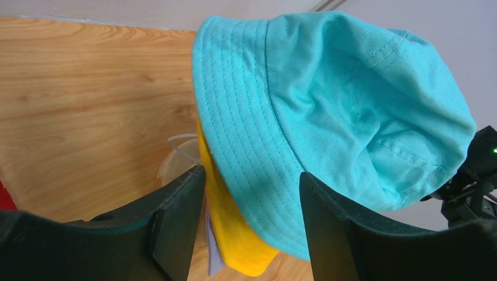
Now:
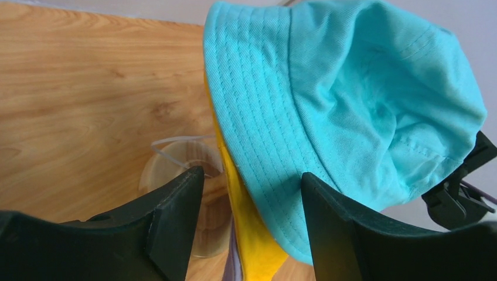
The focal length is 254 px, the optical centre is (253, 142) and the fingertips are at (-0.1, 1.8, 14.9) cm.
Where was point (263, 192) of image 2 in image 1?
[240, 185]
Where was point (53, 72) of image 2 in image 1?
[95, 77]
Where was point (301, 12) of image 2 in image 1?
[276, 23]
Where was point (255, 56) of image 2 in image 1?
[235, 61]
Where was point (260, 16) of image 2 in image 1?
[241, 28]
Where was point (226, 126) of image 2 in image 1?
[204, 119]
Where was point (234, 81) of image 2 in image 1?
[215, 82]
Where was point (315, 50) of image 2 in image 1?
[288, 56]
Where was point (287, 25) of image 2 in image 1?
[263, 35]
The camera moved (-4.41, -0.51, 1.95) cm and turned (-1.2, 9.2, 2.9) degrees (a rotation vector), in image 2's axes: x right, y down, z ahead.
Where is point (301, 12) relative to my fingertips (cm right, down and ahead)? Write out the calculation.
Same point in image 1: (276, 23)
Lens distortion: small
Corrected for the turn = (276, 23) rotated by (1.2, -9.2, -2.9) degrees = (229, 16)
Shift in x = 229 − 301 = -72 px
Pixels from centre = 229 − 253 = -24 px
Depth = (focal length × move right − pixels from centre × move ahead) ÷ shift = (254 × (-4.41) − (-24) × 1.95) ÷ (-72) = (-1120.14 − (-46.8)) ÷ (-72) = -1073.34 ÷ (-72) = 14.9 cm
Right of the camera ≈ 2.9 cm
Down from the camera ≈ -7.8 cm
Offset = (right, down, depth) − fingertips = (2.9, -7.8, 14.9) − (-0.1, 1.8, 14.9) = (3.0, -9.6, 0.0) cm
If I closed now, would that point be between the fingertips? no
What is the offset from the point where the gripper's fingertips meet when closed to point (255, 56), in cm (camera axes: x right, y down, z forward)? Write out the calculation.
Same point in image 1: (235, 61)
Lens distortion: small
Corrected for the turn = (235, 61) rotated by (1.2, -9.2, -2.9) degrees = (189, 55)
Shift in x = 189 − 255 = -66 px
Pixels from centre = 189 − 253 = -64 px
Depth = (focal length × move right − pixels from centre × move ahead) ÷ shift = (254 × (-4.41) − (-64) × 1.95) ÷ (-66) = (-1120.14 − (-124.8)) ÷ (-66) = -995.34 ÷ (-66) = 15.1 cm
Right of the camera = (x − centre x) × depth ÷ focal length = (255 − 253) × 15.1 ÷ 254 = 0.1 cm
Down from the camera = (y − centre y) × depth ÷ focal length = (56 − 142) × 15.1 ÷ 254 = -5.1 cm
Offset = (right, down, depth) − fingertips = (0.1, -5.1, 15.1) − (-0.1, 1.8, 14.9) = (0.2, -6.9, 0.2) cm
If I closed now, would that point be between the fingertips? no
